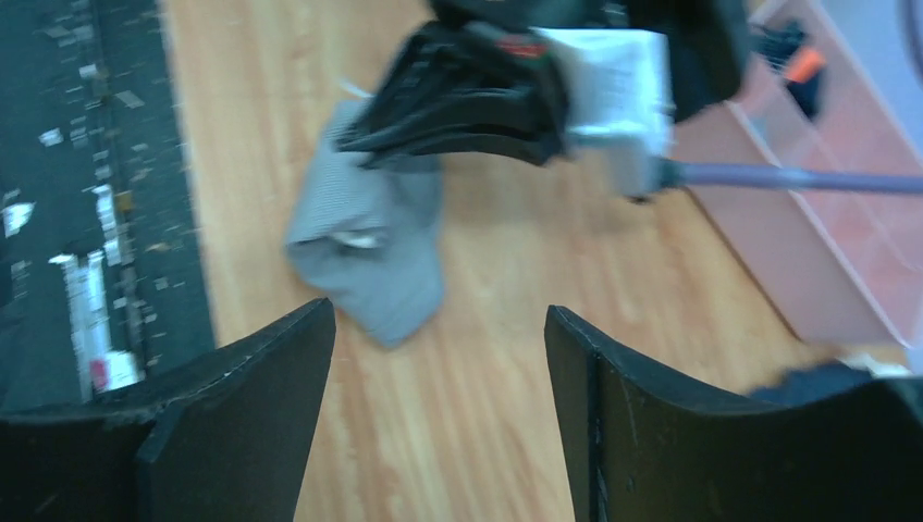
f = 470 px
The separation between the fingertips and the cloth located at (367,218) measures 0.12m.
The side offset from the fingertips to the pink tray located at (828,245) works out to 0.31m right.
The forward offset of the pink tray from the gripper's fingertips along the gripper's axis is 0.17m.
